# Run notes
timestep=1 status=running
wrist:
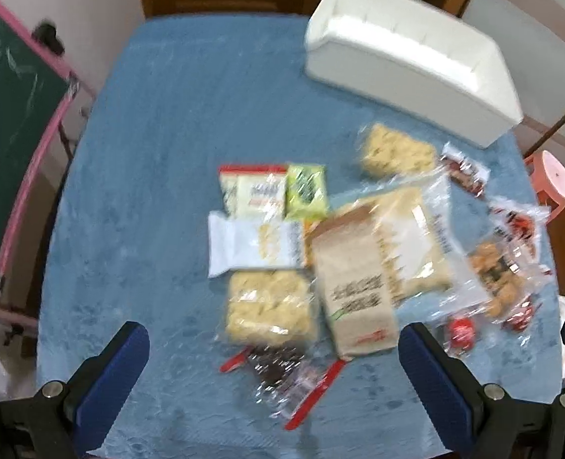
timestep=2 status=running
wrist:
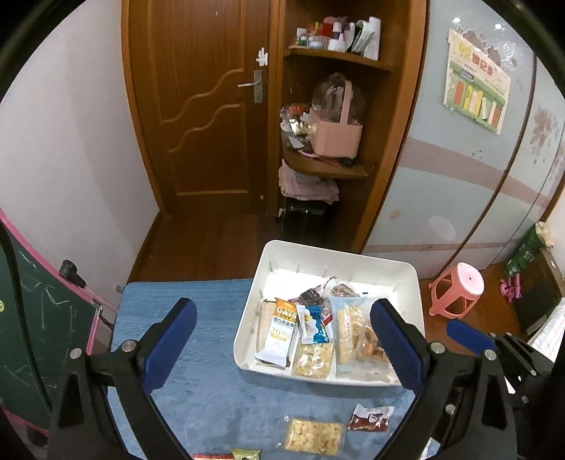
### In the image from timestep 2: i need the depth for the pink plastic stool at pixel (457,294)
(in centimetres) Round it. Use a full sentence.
The camera depth at the pink plastic stool at pixel (457,294) is 91 cm.

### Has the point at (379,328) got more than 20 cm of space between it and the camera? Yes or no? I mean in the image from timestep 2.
No

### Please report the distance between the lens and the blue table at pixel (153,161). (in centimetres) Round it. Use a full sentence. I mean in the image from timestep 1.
The blue table at pixel (153,161) has a depth from the camera of 35 cm.

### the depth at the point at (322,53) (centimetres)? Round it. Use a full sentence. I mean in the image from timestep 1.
In camera coordinates, the point at (322,53) has a depth of 37 cm.

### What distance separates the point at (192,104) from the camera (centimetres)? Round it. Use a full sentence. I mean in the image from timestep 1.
The distance from the camera to the point at (192,104) is 39 cm.

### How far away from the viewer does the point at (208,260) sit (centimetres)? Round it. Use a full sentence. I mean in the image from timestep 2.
Along the camera's viewing axis, the point at (208,260) is 131 cm out.

